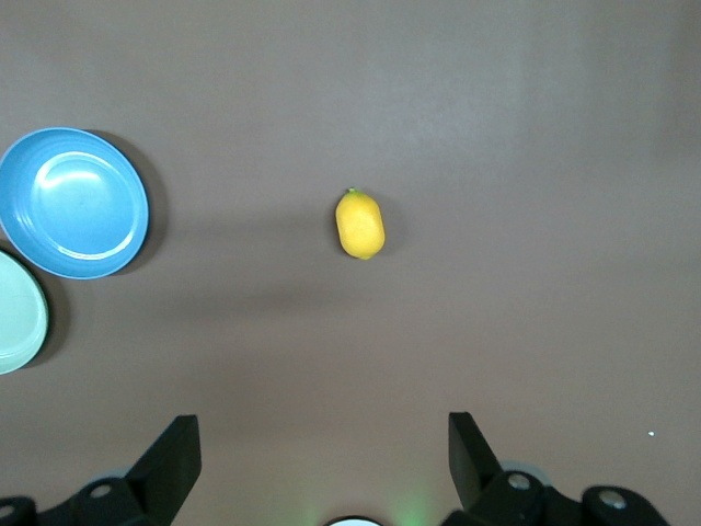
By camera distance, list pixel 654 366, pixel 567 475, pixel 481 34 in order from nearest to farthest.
1. pixel 481 34
2. pixel 654 366
3. pixel 567 475

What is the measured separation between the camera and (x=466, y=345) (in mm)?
622

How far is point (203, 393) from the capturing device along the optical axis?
0.643 meters

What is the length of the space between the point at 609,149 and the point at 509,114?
142 millimetres

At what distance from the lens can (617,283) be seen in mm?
598

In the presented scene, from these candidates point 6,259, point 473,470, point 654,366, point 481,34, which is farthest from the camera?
point 654,366

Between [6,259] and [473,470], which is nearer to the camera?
[473,470]

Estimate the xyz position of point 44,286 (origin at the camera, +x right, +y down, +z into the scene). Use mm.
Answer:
(-443, 31, 603)

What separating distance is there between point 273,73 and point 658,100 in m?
0.494

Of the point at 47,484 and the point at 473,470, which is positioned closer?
the point at 473,470

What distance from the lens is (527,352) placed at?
0.624m

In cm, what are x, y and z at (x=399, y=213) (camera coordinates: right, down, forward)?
(6.3, -7.0, 57.6)

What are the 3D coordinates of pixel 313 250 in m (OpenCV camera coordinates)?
(-0.054, -0.020, 0.589)

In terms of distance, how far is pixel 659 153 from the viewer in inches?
21.84

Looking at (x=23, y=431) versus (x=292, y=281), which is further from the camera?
(x=23, y=431)

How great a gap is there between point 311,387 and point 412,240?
26.7 cm

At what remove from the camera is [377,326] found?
2.020 ft

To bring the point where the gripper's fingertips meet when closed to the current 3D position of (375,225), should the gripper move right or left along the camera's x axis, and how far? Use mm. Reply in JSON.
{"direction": "right", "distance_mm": 38}

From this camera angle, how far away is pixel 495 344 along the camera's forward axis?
621 millimetres

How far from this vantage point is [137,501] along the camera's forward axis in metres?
0.106

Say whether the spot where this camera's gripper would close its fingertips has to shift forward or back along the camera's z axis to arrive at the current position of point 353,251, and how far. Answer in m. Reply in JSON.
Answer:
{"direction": "forward", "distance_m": 0.377}

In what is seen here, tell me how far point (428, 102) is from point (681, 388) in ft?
1.878

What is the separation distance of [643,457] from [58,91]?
1.002m

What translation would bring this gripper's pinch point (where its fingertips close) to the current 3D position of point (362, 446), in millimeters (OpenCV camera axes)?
(25, 226, 500)

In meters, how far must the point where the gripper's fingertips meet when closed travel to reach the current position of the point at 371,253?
0.386

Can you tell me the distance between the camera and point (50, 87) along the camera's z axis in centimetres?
53.9

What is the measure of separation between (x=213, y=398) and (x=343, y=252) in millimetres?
303
